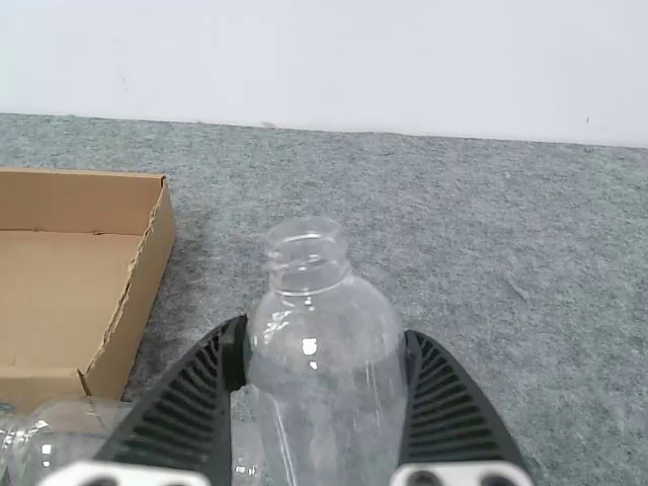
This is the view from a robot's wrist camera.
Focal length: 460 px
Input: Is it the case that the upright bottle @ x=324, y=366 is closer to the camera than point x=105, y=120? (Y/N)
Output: Y
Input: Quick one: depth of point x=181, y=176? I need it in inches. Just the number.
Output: 15.4
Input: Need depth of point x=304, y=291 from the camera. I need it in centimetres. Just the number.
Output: 13.1
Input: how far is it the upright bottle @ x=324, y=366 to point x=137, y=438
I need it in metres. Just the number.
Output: 0.051
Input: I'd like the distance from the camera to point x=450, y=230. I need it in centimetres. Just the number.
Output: 36.6
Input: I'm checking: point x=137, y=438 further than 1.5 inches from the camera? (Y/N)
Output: Y
